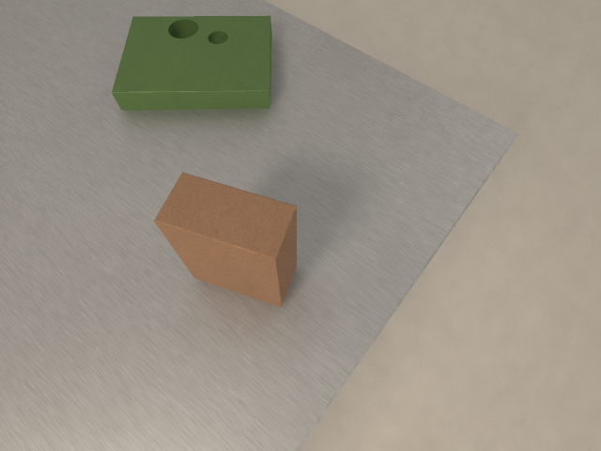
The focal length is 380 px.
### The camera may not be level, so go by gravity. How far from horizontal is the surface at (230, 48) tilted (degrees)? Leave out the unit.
0

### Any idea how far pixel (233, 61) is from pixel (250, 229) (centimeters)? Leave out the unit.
26.7

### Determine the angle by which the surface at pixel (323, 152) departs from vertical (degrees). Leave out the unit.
90

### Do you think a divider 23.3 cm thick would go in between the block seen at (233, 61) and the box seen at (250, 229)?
no

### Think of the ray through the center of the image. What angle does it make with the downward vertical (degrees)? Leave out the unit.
27

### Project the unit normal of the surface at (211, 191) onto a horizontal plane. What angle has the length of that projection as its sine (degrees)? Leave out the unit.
0

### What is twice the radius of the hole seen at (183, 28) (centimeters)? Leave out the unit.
3.5

